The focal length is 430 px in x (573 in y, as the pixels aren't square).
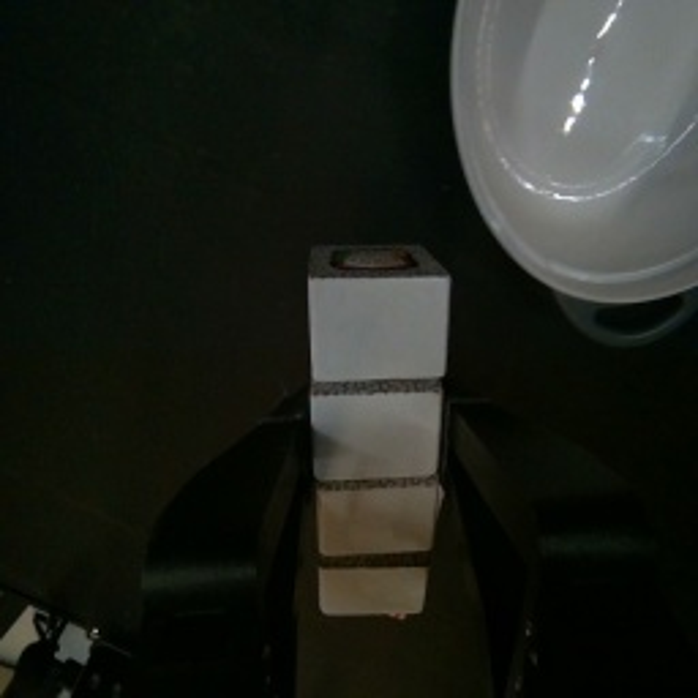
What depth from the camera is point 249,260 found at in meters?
0.246

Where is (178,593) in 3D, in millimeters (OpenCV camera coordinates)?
(-28, 30, 70)

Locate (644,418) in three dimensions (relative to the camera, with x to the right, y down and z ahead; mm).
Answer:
(162, 28, 232)

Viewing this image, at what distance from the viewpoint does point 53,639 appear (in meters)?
0.437

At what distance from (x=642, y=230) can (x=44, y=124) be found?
1.041 ft

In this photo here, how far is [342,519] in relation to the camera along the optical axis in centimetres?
12.4

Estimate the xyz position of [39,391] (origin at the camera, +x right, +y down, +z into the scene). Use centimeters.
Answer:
(-23.4, 2.3, 32.1)

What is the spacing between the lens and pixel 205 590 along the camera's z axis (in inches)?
2.78

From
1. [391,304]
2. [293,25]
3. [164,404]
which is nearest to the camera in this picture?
[391,304]

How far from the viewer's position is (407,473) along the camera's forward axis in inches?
4.73

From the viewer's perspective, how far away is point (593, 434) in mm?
241

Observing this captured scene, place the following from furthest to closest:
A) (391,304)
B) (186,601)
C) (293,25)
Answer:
(293,25) > (391,304) > (186,601)

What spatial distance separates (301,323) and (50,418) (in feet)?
0.733

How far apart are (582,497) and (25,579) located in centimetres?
51.7

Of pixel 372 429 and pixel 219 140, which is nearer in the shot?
pixel 372 429

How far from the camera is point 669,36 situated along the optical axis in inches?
6.80

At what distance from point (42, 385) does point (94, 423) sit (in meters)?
0.044

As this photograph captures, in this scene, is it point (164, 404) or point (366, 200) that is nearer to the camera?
point (366, 200)

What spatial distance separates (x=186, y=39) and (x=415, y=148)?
12.4 cm

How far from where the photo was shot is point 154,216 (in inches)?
9.81

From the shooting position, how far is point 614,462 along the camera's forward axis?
0.245 meters

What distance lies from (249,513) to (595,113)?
0.194 metres

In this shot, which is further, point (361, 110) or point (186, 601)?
point (361, 110)
